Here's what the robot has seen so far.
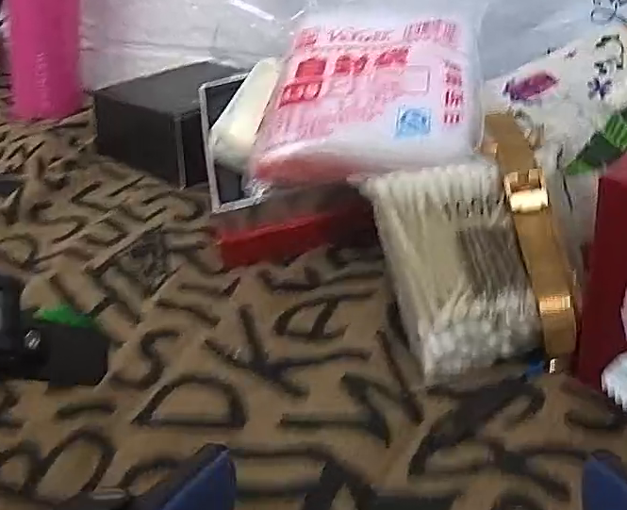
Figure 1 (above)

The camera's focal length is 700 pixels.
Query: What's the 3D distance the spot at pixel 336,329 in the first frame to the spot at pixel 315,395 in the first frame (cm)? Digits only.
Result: 3.5
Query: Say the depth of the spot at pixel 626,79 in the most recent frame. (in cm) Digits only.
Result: 26.8
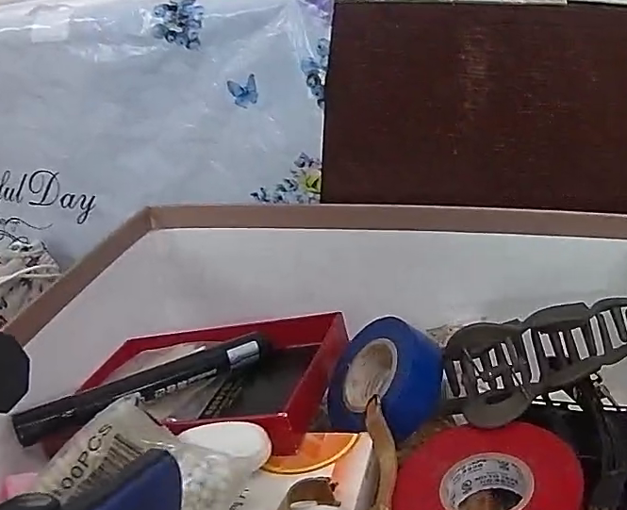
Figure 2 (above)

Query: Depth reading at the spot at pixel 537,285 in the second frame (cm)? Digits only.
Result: 37.4
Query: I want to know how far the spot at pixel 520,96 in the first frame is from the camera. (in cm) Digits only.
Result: 28.2
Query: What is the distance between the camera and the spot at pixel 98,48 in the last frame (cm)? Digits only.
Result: 40.5
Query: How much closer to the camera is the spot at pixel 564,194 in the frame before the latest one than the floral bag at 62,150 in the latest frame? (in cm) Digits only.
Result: 17.2
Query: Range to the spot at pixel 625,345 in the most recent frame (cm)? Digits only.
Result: 28.8
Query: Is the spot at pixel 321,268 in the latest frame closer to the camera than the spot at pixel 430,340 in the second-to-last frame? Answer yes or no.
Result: no
